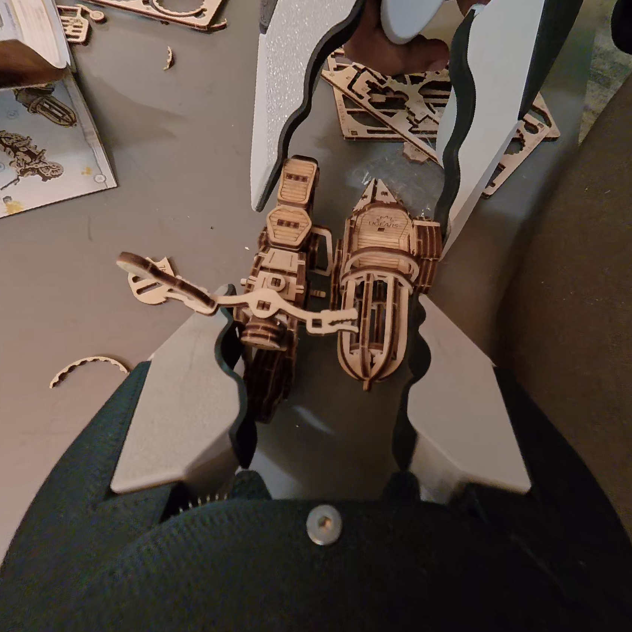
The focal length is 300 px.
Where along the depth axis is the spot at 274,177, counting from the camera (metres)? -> Its depth is about 0.14 metres.
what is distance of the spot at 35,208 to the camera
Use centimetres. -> That's 17 centimetres.
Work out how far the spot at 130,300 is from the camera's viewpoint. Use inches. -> Its depth is about 6 inches.
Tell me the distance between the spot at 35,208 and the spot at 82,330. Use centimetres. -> That's roughly 8 centimetres.
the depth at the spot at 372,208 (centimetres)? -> Roughly 14 centimetres from the viewpoint.
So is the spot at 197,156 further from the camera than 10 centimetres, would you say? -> yep
